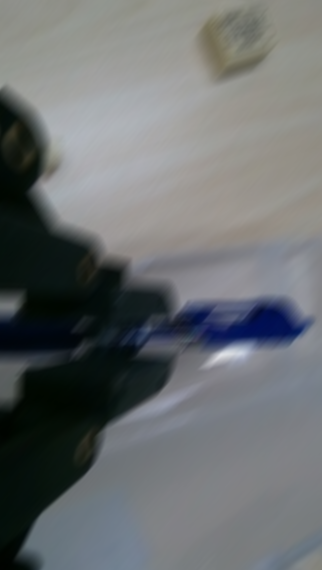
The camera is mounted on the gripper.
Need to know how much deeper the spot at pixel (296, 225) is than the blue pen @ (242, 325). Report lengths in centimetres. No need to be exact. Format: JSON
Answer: {"estimate_cm": 10}
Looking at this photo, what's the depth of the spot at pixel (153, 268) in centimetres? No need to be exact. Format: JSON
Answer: {"estimate_cm": 17}
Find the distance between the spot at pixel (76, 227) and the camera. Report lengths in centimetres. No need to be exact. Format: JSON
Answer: {"estimate_cm": 16}
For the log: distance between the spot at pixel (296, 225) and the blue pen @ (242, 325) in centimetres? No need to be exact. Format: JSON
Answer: {"estimate_cm": 12}
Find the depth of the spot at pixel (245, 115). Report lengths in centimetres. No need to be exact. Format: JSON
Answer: {"estimate_cm": 19}
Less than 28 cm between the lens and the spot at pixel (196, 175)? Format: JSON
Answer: {"estimate": true}
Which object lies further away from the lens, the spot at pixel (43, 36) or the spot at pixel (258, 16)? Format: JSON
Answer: {"estimate": "spot at pixel (258, 16)"}
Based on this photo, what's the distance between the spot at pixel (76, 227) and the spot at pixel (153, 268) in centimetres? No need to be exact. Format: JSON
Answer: {"estimate_cm": 4}
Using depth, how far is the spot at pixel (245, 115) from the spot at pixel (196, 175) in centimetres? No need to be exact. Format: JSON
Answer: {"estimate_cm": 5}
